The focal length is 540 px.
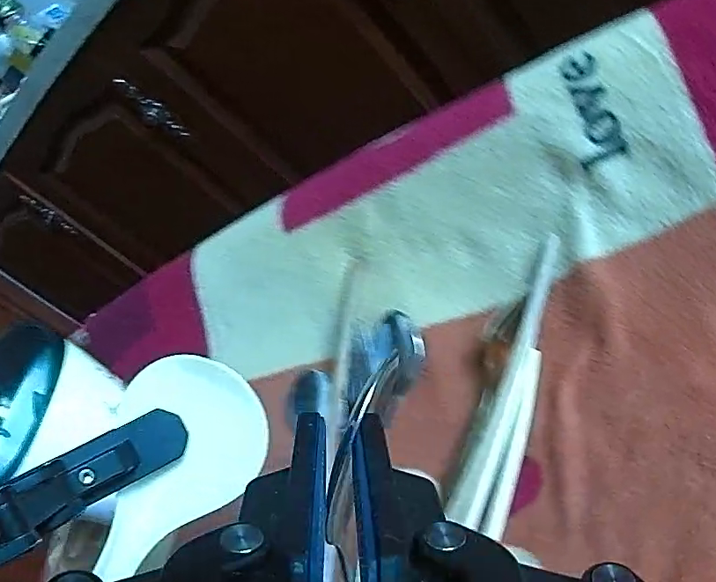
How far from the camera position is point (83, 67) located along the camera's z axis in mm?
701

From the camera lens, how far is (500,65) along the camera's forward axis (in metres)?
0.65

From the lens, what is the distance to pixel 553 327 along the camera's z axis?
231 mm

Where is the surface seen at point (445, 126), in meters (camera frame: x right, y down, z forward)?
(0.047, -0.087, 0.276)

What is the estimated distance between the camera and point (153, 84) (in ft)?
2.39

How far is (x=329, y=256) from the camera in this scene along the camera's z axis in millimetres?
324

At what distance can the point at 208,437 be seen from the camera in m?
0.18

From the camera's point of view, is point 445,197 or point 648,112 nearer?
point 648,112

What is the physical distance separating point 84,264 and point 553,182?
1.13m

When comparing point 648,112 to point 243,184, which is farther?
point 243,184

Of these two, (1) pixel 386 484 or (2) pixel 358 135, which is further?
(2) pixel 358 135

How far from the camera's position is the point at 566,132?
23.7cm

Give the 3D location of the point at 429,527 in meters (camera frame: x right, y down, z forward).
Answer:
(0.012, 0.038, 0.080)

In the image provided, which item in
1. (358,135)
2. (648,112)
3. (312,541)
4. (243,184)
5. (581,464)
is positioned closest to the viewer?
(312,541)

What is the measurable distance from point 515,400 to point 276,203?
20.4cm

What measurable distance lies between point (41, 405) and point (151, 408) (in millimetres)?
228

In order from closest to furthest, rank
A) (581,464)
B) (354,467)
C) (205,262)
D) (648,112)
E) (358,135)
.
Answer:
(354,467) → (581,464) → (648,112) → (205,262) → (358,135)

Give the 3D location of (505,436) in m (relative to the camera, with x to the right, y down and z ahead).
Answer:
(0.062, 0.060, 0.214)

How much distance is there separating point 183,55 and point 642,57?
64.5 cm

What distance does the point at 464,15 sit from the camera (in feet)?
1.97

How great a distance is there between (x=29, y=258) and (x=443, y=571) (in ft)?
4.34

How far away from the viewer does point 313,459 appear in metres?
0.10

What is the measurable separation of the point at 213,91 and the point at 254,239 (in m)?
0.48
